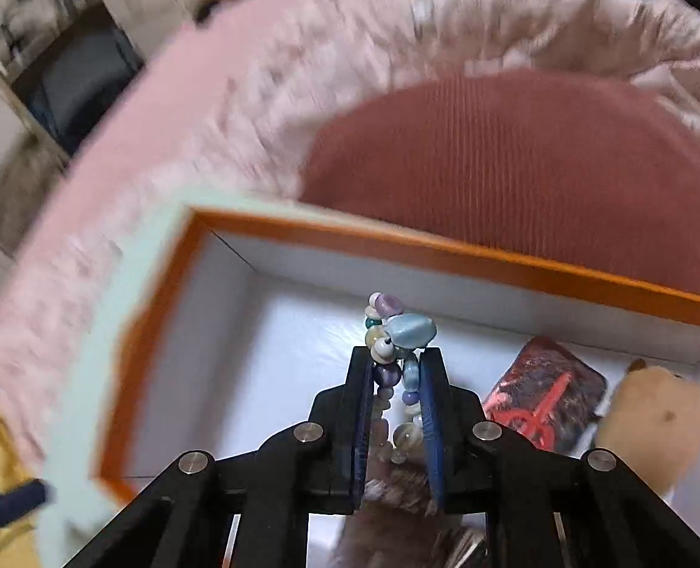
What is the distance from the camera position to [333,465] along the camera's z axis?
0.073 meters

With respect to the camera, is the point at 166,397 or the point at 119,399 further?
the point at 166,397

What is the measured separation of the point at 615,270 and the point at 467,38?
366 millimetres

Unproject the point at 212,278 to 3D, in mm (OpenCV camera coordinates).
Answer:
(-63, -2, 165)

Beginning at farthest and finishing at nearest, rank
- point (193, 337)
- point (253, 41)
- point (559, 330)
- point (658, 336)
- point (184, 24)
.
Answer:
1. point (184, 24)
2. point (253, 41)
3. point (193, 337)
4. point (559, 330)
5. point (658, 336)

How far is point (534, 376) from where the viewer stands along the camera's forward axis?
12.2 cm

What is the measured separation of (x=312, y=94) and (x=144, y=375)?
1.283 ft

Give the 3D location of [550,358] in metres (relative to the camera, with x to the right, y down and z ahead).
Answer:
(0.073, 0.029, 0.123)

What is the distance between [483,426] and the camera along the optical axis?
0.254 feet

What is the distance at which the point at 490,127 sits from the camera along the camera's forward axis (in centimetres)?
18.2

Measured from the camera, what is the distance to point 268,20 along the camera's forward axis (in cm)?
73.2

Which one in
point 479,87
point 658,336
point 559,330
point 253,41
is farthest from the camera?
point 253,41

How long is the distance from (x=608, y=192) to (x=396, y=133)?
0.121 metres

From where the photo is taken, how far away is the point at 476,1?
317 millimetres

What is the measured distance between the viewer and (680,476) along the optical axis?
0.090m

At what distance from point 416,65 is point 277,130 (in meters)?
0.215

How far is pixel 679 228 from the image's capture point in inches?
5.32

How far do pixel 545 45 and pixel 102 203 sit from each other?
740 mm

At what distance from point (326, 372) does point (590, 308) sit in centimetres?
11.6

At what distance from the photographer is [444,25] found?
369 mm

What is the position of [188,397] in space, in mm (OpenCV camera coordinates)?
(-76, 53, 160)

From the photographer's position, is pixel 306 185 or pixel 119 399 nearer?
pixel 119 399

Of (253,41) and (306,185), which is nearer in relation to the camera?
(306,185)
